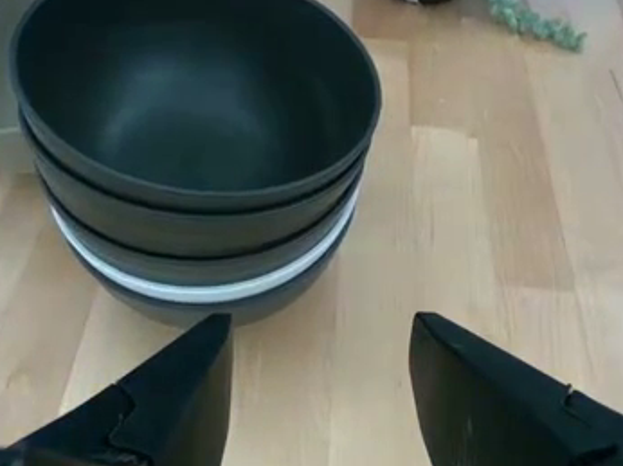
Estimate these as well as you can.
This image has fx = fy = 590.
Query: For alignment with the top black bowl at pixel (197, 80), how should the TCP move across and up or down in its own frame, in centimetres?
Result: left 4.8, then up 2.9
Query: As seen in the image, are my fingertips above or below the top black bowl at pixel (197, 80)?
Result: below
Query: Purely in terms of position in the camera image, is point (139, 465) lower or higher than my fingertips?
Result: lower
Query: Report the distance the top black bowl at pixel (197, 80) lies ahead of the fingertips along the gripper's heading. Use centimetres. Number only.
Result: 21.5
